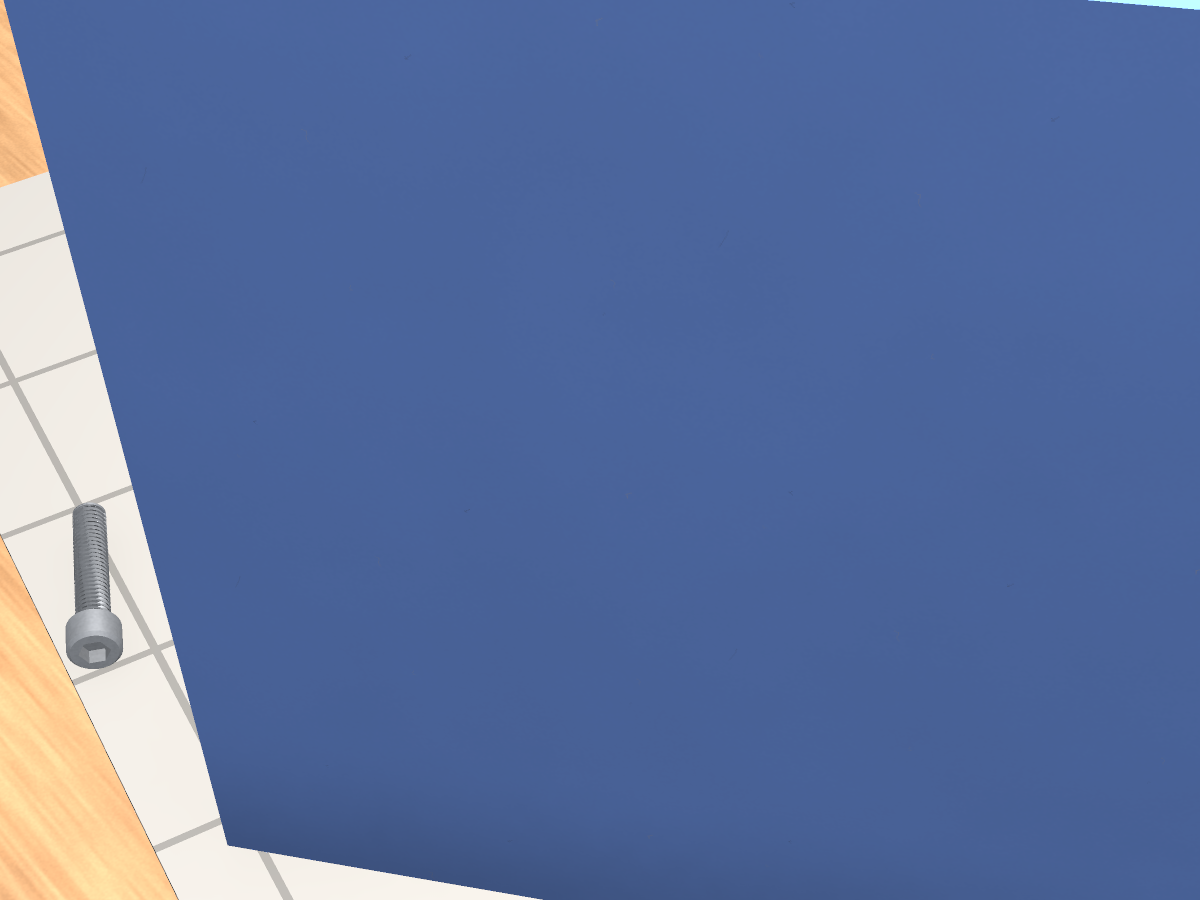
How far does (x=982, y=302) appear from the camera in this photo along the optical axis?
34.2cm

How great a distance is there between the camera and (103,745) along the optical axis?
20.05 inches

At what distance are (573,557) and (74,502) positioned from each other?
0.204 metres

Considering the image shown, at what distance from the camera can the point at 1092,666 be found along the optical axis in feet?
1.275

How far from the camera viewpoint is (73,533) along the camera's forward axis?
54.6cm

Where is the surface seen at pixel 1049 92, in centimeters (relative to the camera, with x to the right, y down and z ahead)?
(6.0, -4.8, 31.5)

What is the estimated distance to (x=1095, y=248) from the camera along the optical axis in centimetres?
33.1

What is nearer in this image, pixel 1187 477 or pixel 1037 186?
pixel 1037 186

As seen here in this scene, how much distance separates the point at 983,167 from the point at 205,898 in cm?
24.1

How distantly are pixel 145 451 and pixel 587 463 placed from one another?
0.081 metres

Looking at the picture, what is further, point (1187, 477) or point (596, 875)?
point (596, 875)

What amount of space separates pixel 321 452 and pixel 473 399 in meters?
0.033

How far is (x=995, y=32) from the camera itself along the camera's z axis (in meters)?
0.310

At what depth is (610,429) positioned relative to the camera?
0.378 metres

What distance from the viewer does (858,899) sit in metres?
0.448

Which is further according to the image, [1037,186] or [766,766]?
[766,766]

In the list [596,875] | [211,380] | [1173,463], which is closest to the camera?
[1173,463]

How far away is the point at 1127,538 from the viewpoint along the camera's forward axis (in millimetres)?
367

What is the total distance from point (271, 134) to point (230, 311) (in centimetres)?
3.9

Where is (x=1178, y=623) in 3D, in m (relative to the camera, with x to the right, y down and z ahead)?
(0.093, 0.028, 0.377)

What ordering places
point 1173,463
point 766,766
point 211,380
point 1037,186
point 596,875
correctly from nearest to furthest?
point 1037,186 < point 1173,463 < point 211,380 < point 766,766 < point 596,875

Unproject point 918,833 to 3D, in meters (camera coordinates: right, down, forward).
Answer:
(0.058, 0.070, 0.430)

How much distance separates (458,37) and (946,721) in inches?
5.97
